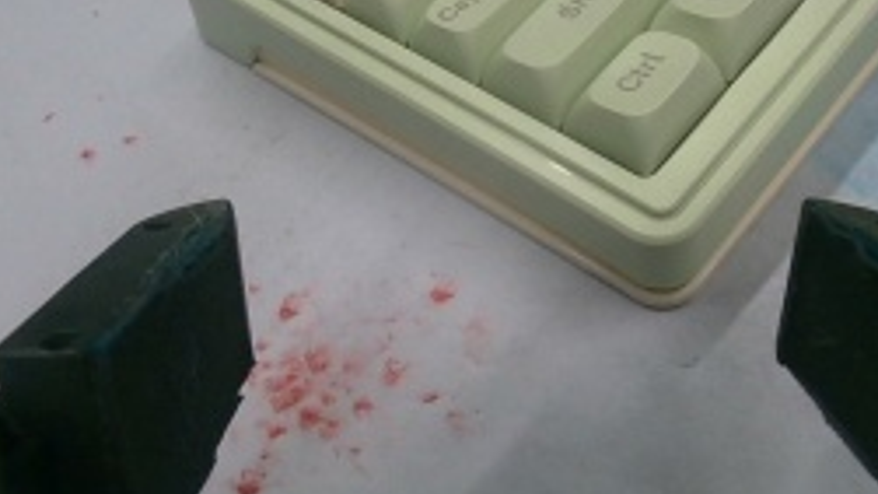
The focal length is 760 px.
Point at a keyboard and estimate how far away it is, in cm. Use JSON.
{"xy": [596, 40], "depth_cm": 12.9}
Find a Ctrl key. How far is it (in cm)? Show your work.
Position in the image: (648, 96)
Edges: (602, 152), (692, 44)
Span in the image = sqrt((692 - 602)**2 + (152 - 44)**2) = 141 px
Actual span ~ 2.2 cm
Depth = focal length * actual span / span in the image = 760 * 2.2 / 141 = 11.9 cm
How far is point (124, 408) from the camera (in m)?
0.074
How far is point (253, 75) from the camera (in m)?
0.193
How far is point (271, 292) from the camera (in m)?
0.158
